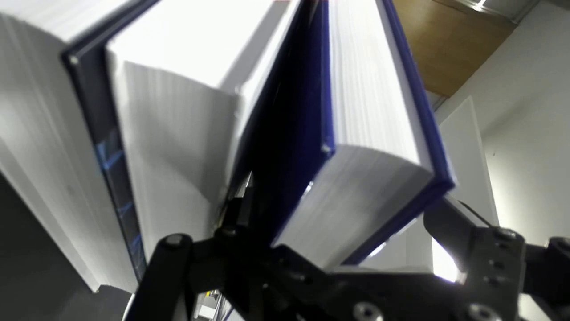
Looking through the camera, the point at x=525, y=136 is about 226.8 centimeters away.
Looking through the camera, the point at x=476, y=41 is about 281.4 centimeters away.
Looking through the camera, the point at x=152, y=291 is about 8.4 centimeters away.
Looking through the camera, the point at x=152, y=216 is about 13.4 centimeters away.
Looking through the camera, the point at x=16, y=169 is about 12.1 centimeters away.
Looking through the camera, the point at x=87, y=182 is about 12.2 centimeters away.
